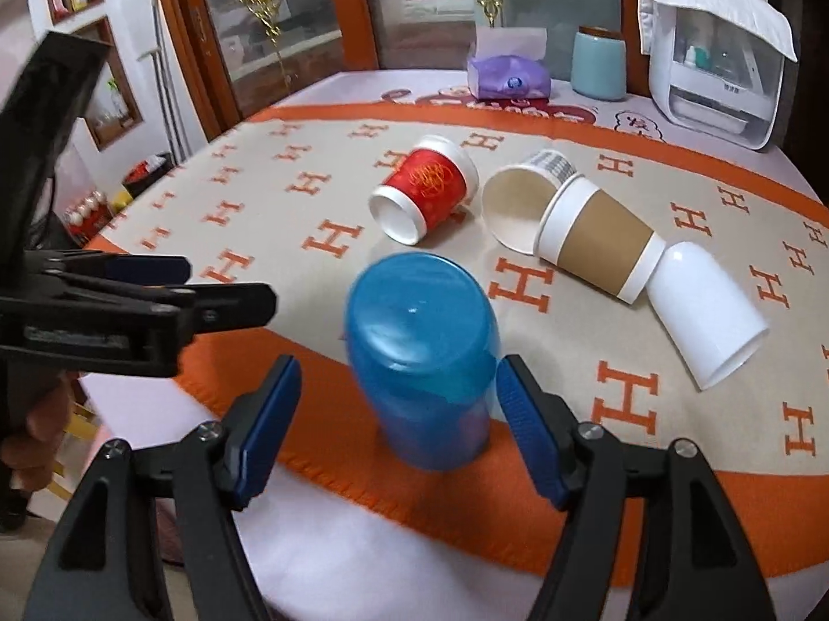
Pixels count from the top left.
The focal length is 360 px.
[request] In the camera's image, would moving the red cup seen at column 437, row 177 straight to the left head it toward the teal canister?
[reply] No.
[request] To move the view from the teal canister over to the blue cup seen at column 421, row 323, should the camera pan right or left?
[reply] Left.
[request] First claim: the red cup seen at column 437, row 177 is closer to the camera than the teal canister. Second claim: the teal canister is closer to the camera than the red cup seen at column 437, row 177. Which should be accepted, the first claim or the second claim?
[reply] The first claim.
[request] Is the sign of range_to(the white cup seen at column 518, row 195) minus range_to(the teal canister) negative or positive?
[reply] Negative.
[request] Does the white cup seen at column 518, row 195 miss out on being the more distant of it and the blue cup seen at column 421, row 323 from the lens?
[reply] No.
